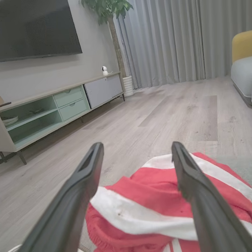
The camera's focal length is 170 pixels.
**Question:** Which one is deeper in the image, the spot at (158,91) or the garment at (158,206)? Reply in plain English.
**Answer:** The spot at (158,91) is the farther one.

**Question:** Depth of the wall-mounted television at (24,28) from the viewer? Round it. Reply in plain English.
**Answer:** Somewhere near 1.8 metres.

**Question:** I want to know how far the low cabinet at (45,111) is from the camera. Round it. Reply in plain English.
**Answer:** 1.8 metres or so.

